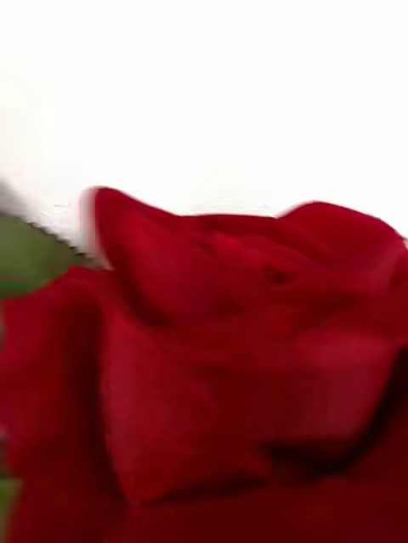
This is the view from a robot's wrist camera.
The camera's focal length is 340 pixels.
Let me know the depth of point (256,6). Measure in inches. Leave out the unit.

3.2

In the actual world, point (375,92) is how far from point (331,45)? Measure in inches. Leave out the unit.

0.6

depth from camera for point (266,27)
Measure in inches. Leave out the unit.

3.3

